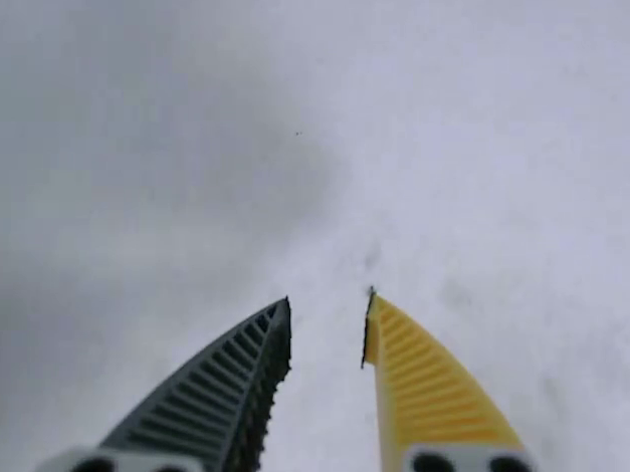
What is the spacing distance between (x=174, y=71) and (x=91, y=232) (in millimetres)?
59

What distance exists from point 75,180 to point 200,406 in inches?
3.81

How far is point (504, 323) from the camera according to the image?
0.546ft

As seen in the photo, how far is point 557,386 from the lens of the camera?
169 mm

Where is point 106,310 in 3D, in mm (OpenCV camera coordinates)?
(-69, 25, 150)

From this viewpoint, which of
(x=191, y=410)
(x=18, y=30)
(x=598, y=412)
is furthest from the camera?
(x=598, y=412)

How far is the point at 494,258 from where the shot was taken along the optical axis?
0.544 ft

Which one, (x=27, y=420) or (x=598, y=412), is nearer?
(x=27, y=420)

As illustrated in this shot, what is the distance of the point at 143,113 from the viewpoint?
0.15 m

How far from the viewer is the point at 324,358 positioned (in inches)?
6.26

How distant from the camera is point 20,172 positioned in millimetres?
146

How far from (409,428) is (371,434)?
0.273 ft

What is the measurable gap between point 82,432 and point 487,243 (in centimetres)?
15.3

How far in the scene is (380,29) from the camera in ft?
0.53

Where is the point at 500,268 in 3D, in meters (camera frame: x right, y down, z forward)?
(0.068, 0.012, 0.166)

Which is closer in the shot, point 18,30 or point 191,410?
point 191,410

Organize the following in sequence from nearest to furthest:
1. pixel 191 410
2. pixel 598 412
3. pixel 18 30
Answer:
pixel 191 410, pixel 18 30, pixel 598 412

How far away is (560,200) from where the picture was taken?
169 millimetres

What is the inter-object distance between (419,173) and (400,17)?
2.17 inches

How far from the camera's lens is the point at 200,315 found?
0.15 metres

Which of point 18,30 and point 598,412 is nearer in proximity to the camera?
point 18,30

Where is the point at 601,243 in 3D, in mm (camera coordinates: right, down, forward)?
(108, 3, 171)

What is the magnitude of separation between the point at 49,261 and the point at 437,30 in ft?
0.51
